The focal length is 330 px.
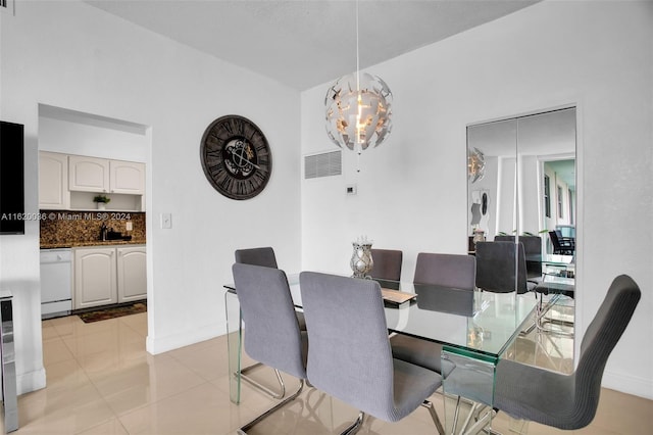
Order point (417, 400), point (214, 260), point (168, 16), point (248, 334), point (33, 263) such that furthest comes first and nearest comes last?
point (214, 260) > point (168, 16) > point (33, 263) > point (248, 334) > point (417, 400)

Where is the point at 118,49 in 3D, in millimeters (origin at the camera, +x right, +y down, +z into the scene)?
(-1728, -1397, 2727)

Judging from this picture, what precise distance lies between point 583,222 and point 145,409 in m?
3.22

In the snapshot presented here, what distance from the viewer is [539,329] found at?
2.67 metres

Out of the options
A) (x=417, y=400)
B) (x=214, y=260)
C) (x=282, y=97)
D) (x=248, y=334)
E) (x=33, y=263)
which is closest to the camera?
(x=417, y=400)

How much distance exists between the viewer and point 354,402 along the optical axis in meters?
1.36

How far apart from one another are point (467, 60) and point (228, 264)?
3032 mm

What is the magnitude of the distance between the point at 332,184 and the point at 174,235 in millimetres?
1797

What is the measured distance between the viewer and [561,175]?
2.47 m

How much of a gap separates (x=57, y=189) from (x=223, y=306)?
2764mm

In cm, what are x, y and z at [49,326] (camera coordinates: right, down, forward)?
(-304, 119, 360)

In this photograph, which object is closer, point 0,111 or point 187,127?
point 0,111

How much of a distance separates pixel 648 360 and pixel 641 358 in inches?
1.4

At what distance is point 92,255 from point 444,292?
424cm

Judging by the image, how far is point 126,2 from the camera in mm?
2531

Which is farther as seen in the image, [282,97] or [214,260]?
[282,97]

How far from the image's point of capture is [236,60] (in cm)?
346

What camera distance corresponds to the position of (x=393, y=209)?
335 cm

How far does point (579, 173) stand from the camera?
7.79ft

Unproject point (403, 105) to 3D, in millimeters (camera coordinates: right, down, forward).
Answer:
(766, -1111, 3260)

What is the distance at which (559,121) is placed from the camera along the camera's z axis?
2482 mm

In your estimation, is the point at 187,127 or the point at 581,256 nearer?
the point at 581,256

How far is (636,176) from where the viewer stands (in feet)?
7.12
